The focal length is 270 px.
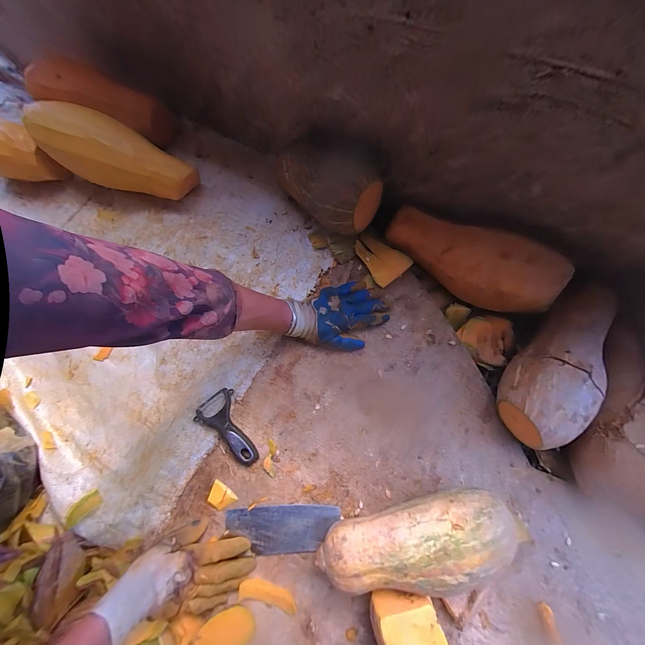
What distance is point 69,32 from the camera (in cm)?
53.7

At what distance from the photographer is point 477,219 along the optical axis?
481 mm

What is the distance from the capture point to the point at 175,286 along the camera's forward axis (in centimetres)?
27.5

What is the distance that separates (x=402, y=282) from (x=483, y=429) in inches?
10.88

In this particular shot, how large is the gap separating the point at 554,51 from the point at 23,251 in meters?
0.474

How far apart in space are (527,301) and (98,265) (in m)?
0.553

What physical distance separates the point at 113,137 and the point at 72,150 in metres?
0.071

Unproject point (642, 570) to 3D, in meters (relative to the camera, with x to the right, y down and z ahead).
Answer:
(0.458, 0.355, 0.391)

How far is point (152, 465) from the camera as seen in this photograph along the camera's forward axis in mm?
439

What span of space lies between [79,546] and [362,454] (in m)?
0.453

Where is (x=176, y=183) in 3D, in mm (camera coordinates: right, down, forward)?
(-274, -261, 512)

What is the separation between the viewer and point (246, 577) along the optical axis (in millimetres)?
395

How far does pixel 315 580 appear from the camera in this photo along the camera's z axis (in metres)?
0.398

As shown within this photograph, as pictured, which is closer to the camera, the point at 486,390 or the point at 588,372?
the point at 588,372

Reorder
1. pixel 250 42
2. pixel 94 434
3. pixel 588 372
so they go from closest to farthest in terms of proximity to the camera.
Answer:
pixel 588 372, pixel 250 42, pixel 94 434

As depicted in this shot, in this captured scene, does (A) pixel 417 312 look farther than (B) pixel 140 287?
Yes

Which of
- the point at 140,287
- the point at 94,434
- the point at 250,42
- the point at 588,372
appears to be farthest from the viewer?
the point at 94,434

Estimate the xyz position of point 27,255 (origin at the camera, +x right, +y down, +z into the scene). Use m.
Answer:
(-0.189, -0.043, 0.175)

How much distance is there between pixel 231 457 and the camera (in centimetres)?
44.0

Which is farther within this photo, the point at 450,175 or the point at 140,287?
the point at 450,175

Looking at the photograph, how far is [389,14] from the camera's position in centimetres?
29.2

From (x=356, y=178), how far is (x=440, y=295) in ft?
0.850

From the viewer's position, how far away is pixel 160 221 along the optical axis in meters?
0.546
